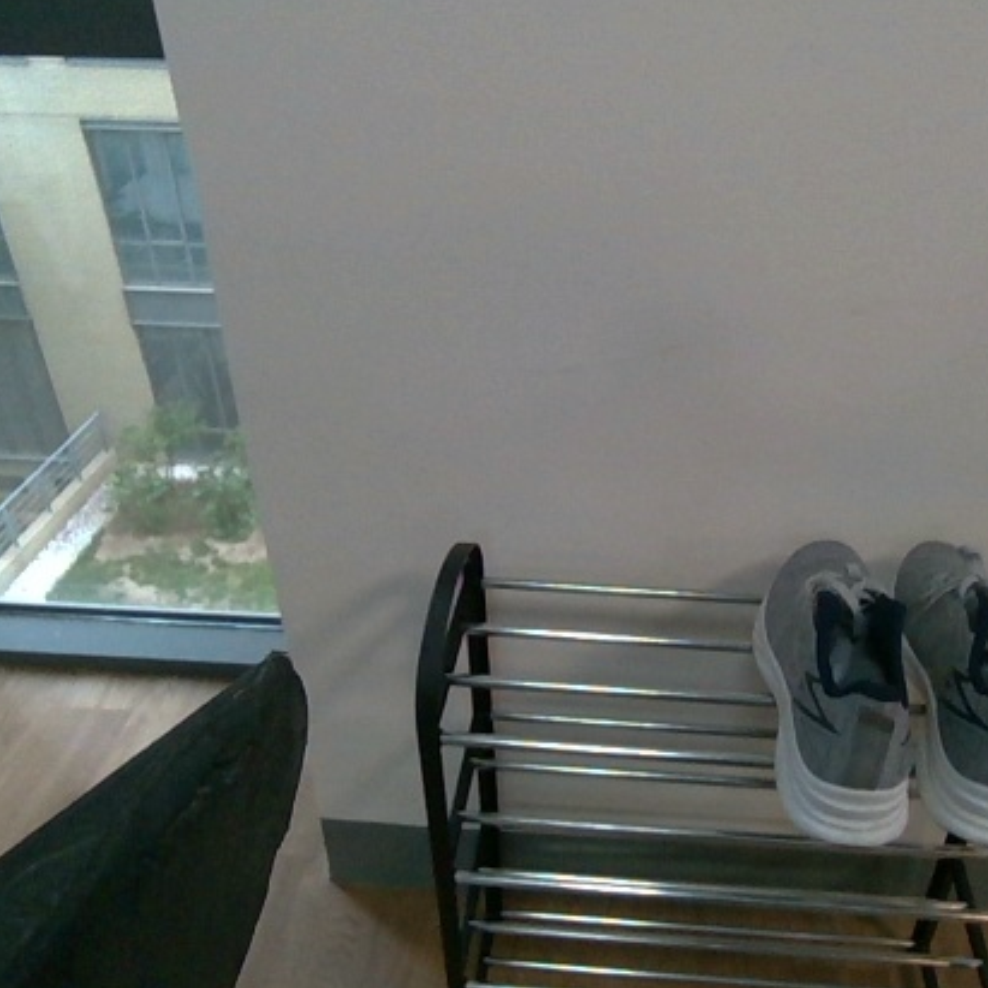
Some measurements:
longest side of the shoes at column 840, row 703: 207 millimeters
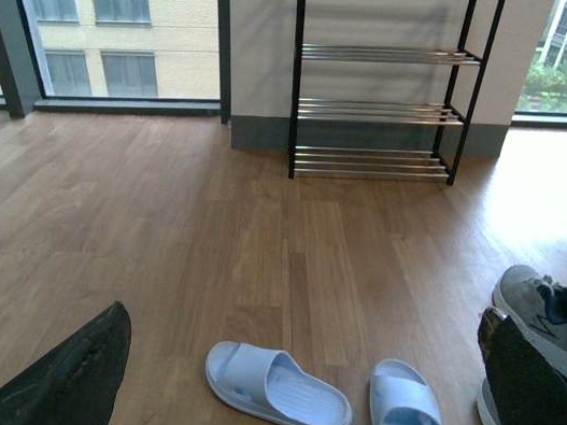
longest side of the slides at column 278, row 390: 235 millimeters
